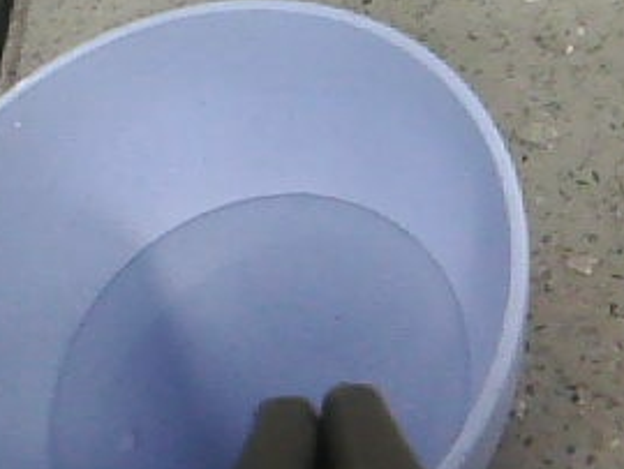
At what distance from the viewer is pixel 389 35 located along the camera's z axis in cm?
24.7

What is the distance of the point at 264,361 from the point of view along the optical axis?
0.290 meters

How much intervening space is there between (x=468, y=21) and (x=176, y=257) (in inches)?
4.53

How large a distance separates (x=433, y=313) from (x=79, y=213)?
0.093m

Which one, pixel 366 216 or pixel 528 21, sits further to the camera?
pixel 528 21

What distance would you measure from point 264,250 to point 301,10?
2.83 inches

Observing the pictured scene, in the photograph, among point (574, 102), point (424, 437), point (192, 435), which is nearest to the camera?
point (424, 437)

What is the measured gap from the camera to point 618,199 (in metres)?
0.294

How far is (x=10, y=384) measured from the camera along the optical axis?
0.276 metres

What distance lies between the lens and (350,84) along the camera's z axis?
0.266 m

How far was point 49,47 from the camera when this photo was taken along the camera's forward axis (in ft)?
1.276

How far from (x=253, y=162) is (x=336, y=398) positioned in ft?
0.619

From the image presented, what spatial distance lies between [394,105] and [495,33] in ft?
0.283

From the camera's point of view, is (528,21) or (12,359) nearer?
(12,359)

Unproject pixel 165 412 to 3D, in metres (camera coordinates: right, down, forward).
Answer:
(-0.037, 0.045, 0.288)

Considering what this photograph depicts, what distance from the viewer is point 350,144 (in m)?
0.283

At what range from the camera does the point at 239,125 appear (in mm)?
289

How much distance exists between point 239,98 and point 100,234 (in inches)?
2.04

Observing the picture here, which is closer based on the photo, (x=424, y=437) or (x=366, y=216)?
(x=424, y=437)

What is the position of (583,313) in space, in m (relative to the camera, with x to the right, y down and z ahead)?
(0.067, 0.019, 0.281)

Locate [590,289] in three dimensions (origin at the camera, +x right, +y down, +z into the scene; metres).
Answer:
(0.070, 0.014, 0.283)

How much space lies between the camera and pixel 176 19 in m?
0.268

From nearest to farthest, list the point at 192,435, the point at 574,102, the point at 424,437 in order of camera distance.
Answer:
the point at 424,437 < the point at 192,435 < the point at 574,102
